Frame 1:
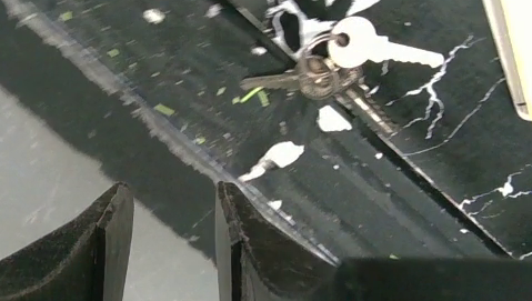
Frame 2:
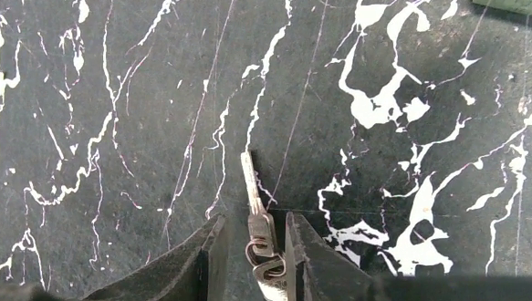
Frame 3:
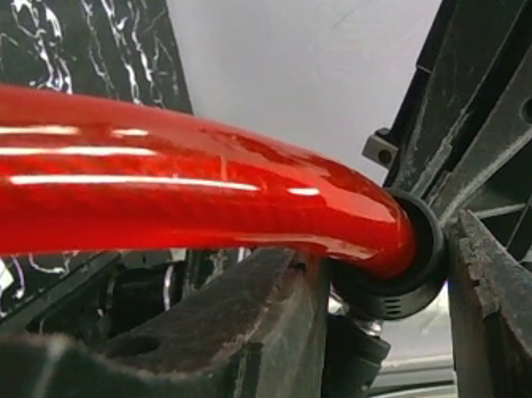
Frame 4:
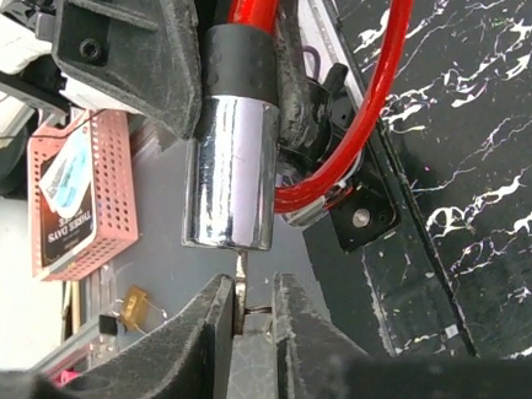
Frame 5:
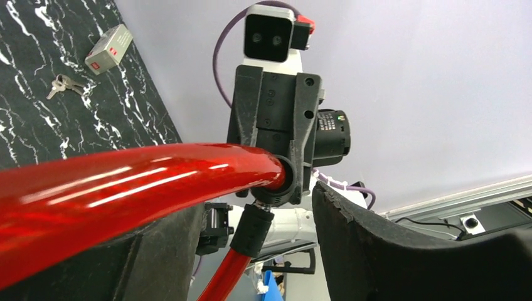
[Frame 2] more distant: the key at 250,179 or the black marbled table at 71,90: The black marbled table.
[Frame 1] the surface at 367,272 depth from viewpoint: 0.037 m.
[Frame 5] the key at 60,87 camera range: 0.437 m.
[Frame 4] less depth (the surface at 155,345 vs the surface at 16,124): The surface at 155,345.
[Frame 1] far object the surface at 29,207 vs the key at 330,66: The surface at 29,207.
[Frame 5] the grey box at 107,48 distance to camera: 0.499 m.
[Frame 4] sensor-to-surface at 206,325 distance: 0.101 m.
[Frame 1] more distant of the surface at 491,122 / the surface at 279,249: The surface at 491,122.
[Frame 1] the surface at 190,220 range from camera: 0.268 m.
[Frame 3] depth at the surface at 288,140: 0.835 m.
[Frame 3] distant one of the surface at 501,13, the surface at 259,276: The surface at 501,13.
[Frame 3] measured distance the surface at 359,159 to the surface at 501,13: 0.603 m.
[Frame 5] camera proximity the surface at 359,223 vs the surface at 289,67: The surface at 359,223.
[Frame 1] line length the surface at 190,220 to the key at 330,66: 0.118 m.
